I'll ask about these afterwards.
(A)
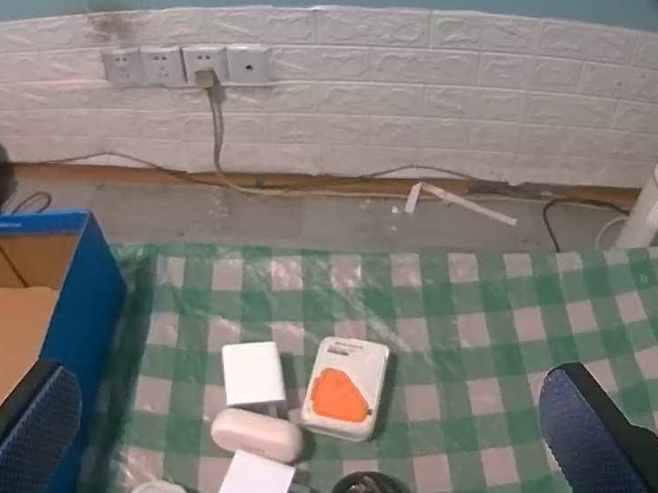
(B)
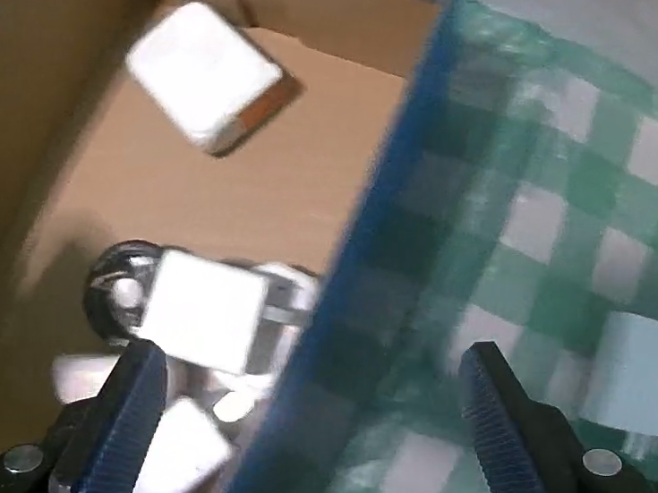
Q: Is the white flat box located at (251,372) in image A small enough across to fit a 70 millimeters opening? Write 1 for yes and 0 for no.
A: 1
